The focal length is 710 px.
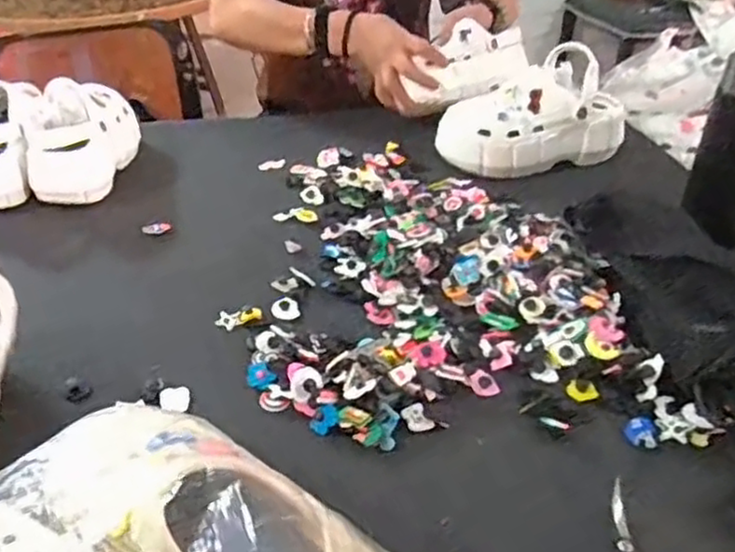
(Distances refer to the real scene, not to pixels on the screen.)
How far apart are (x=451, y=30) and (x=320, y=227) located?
1.434 feet

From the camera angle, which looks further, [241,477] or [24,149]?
[24,149]

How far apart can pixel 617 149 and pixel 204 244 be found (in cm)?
58.3

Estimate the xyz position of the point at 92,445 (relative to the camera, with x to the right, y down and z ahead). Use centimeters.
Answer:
(-17.7, 10.9, 44.0)

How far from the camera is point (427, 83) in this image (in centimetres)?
99.8

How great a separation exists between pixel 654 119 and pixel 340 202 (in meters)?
0.663

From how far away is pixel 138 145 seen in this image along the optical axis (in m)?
0.970

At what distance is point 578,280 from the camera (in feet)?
2.292

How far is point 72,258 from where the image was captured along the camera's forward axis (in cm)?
76.9

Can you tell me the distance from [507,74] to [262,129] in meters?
0.375

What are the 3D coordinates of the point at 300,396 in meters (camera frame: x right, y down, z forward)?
(-0.056, 0.100, 0.584)

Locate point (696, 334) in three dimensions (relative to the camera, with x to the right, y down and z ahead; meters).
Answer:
(0.278, 0.051, 0.624)

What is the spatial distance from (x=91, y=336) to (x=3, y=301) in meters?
0.104

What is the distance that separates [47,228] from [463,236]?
49.1 cm

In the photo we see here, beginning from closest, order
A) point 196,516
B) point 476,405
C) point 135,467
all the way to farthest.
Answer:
1. point 196,516
2. point 135,467
3. point 476,405

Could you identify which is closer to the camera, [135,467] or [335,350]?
[135,467]

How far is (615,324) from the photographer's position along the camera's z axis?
0.658 metres

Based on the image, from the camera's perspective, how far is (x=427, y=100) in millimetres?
1033

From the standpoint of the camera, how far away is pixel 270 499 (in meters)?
0.374

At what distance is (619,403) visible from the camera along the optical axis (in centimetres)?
60.8

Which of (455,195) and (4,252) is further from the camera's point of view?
(455,195)

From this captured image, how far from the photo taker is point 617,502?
517mm

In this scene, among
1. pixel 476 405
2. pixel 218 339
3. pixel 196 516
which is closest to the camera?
pixel 196 516
